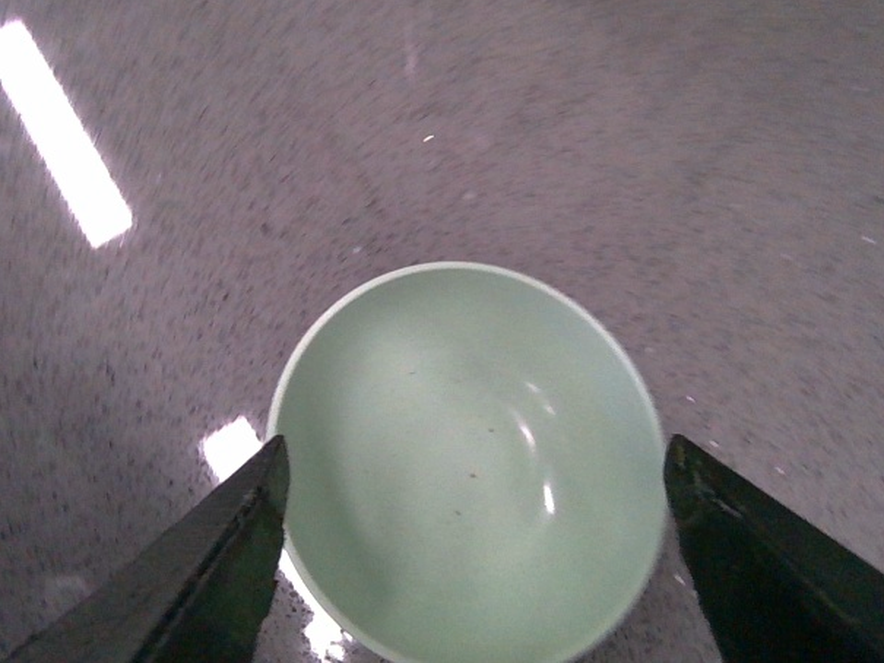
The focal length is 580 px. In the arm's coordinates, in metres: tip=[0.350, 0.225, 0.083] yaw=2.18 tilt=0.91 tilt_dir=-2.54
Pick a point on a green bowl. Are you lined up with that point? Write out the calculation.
Green bowl: pixel (469, 459)
Spot straight below the gripper: (433, 510)
Error right in the image ~ 0.014 m
Error up in the image ~ 0.021 m
Image right, in the arm's axes = (cos(yaw), sin(yaw)) = (cos(2.18), sin(2.18)) = (-0.572, 0.820)
Image up, in the arm's axes = (-sin(yaw), cos(yaw)) = (-0.820, -0.572)
Move = error right * image right + error up * image up = 0.014 * (-0.572, 0.820) + 0.021 * (-0.820, -0.572) = (-0.025, -0.001) m
Goal = tip + move = (0.350, 0.225) + (-0.025, -0.001) = (0.325, 0.224) m
Distance to move = sqrt((-0.025)**2 + (-0.001)**2) = 0.025 m
Lined up (within 0.02 m)? 0.025 >= 0.02, so no
